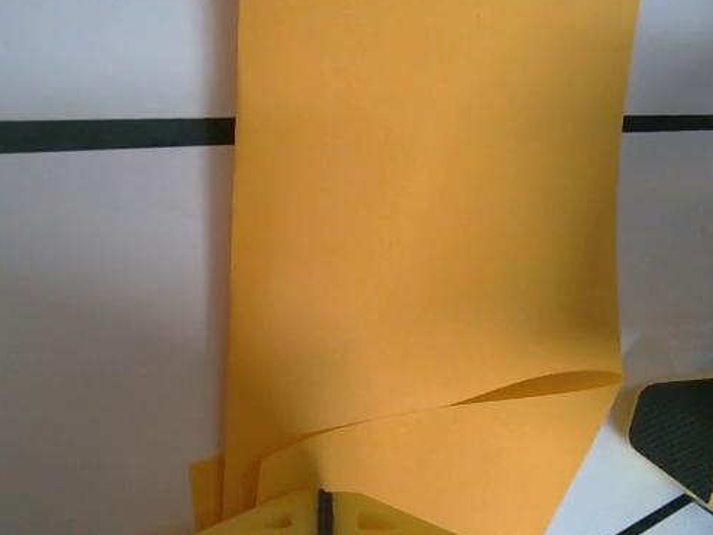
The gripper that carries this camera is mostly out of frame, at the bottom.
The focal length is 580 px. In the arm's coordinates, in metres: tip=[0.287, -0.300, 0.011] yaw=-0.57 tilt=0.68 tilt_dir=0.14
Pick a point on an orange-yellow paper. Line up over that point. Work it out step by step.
Orange-yellow paper: at (431, 110)
Spot straight below the gripper: (316, 513)
Gap right in the image ≈ 0.022 m
Gap up in the image ≈ 0.070 m
Image right, in the arm's axes = (cos(yaw), sin(yaw)) = (cos(-0.57), sin(-0.57)) = (0.842, -0.540)
Image up, in the arm's axes = (-sin(yaw), cos(yaw)) = (0.540, 0.842)
Move = gap right × image right + gap up × image up = 0.022 × (0.842, -0.540) + 0.070 × (0.540, 0.842) = (0.056, 0.047) m
New position = tip + move = (0.287, -0.300) + (0.056, 0.047) = (0.343, -0.253) m
Length of the move = √(0.056² + 0.047²) = 0.073 m
Lined up to begin with (within 0.02 m)? 0.073 ≥ 0.02, so no
